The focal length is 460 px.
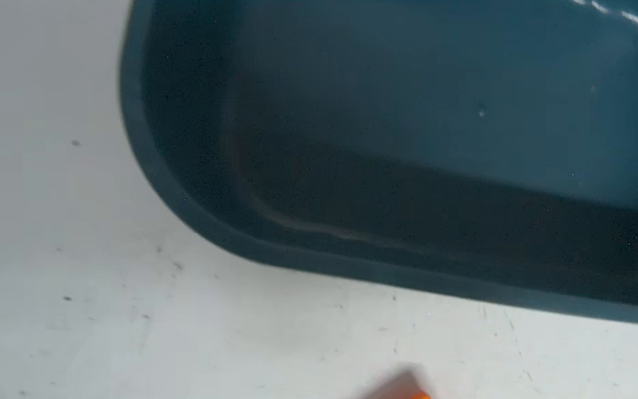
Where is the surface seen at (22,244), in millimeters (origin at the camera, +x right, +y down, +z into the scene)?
(-100, 15, 195)

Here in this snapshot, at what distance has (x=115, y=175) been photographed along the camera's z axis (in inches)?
7.80

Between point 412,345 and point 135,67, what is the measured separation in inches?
5.37

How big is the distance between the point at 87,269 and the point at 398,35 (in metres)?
0.150

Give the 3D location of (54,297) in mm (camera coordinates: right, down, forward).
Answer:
(-90, 33, 193)

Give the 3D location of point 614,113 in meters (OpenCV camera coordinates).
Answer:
(0.149, -0.041, 0.204)

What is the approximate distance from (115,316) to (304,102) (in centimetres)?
10.3

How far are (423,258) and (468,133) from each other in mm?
58

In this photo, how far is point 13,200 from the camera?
19.7 centimetres

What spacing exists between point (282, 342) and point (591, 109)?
0.176 meters

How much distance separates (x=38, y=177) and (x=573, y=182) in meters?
0.219

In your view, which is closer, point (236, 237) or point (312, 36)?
point (236, 237)

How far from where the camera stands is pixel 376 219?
7.65 inches

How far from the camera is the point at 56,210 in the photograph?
0.645ft

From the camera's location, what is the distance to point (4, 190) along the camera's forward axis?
0.197 m

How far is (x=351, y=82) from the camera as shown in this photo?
7.95 inches

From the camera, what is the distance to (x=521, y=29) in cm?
20.9

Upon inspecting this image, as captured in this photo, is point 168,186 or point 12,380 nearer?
point 168,186

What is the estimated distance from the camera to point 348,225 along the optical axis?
193mm

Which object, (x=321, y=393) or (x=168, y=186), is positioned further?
(x=321, y=393)

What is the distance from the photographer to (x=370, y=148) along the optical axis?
198 millimetres
